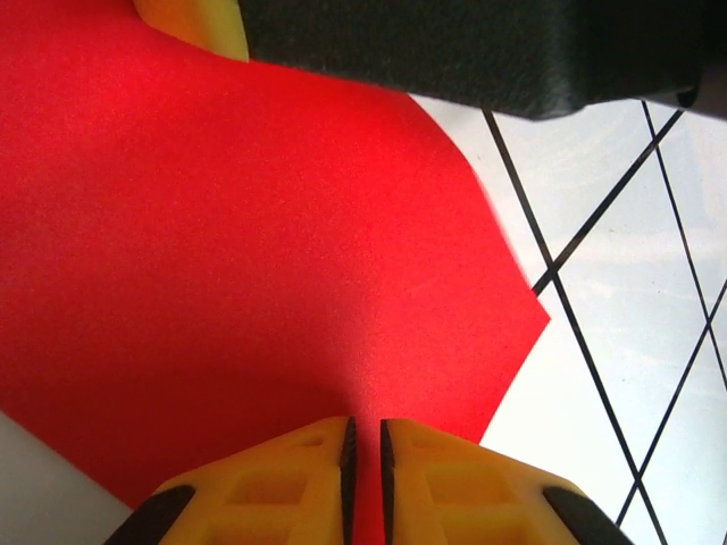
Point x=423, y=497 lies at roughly 6 centimeters from the camera.
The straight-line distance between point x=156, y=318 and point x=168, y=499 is 3 centimeters.
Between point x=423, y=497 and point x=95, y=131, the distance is 7 centimeters.
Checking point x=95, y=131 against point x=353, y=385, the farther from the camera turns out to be point x=353, y=385.
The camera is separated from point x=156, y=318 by 8 centimeters.
